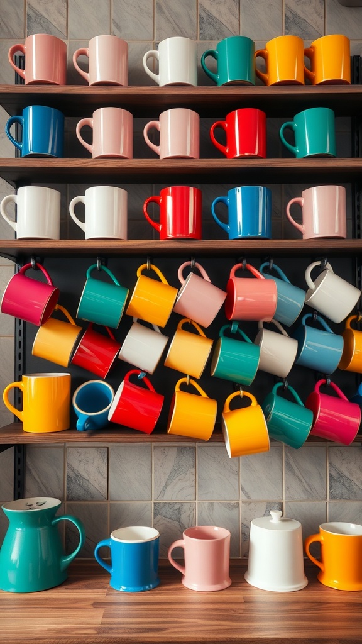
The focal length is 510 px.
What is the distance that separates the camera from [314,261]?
4.23 ft

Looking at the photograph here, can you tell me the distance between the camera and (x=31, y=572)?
1.13 m

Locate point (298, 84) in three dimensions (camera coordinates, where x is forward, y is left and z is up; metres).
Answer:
(1.22, -0.28, 0.57)

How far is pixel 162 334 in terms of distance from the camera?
123 centimetres

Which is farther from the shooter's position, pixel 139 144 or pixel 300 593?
pixel 139 144

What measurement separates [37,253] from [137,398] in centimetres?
44

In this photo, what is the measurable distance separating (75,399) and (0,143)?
72 cm

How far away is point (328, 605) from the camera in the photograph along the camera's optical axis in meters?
1.08

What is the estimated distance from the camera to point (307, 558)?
1.34 m

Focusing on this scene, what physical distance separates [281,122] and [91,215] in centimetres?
59

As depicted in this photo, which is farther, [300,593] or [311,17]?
[311,17]

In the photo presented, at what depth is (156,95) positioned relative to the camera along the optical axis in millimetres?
1195

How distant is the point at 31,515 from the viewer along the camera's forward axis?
3.77 feet

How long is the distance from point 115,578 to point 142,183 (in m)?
0.97

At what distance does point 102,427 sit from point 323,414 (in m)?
0.53

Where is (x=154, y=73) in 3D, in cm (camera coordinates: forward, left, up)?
(136, 7, 66)

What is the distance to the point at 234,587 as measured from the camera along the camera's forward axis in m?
1.16

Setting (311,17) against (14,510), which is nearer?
(14,510)

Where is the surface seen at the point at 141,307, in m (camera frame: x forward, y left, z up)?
(1.17, 0.09, 0.03)

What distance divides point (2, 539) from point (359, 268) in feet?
3.88

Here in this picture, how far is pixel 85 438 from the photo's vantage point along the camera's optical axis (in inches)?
45.4
